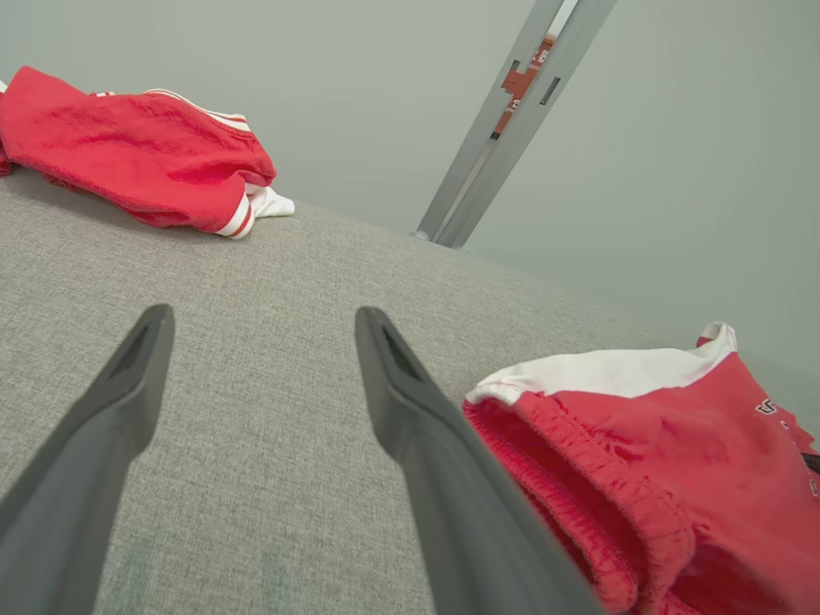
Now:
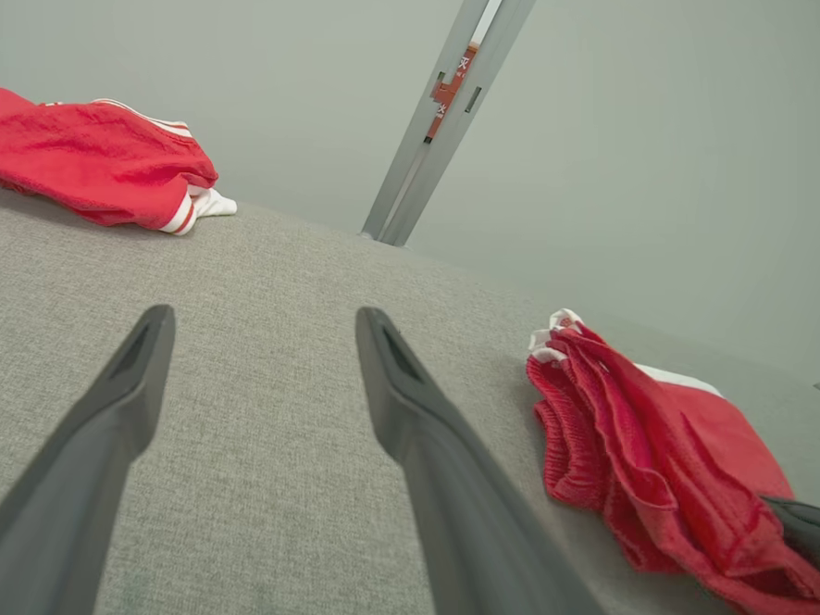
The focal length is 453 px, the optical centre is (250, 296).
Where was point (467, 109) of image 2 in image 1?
[543, 101]
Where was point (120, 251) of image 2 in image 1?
[174, 256]
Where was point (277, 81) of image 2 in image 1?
[335, 69]
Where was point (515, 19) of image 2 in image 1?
[606, 3]
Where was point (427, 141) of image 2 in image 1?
[494, 136]
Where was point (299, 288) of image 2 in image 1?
[366, 302]
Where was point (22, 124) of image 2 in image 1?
[74, 116]
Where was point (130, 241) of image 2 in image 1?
[183, 245]
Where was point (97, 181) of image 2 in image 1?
[150, 179]
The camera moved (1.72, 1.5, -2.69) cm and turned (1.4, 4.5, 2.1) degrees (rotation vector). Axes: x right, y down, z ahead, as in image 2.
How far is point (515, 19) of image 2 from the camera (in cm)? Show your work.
Match in image 1: (606, 3)
Lens distortion: too large to triangulate
Depth by eye ≈ 57.2 cm
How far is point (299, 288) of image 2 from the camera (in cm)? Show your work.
Match in image 1: (366, 302)
Lens distortion: small
With the camera's turn undone = (366, 302) rotated by (-1.4, -4.5, -2.1) degrees = (329, 309)
Disparity in x = 329 − 299 = 30 px
Pixels from centre = 329 − 250 = 79 px
Depth = (focal length × move right − pixels from centre × move ahead) / disparity = (453 × 1.72 − 79 × (-2.69)) / 30 = (779.16 − (-212.51)) / 30 = 991.67 / 30 = 33.1 cm
